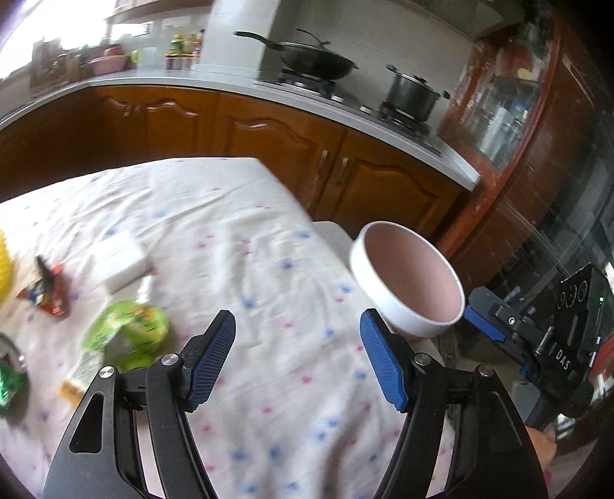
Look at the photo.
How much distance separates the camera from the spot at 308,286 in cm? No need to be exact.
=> 27
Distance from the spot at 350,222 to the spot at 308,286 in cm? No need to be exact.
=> 66
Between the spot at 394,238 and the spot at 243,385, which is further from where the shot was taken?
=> spot at 394,238
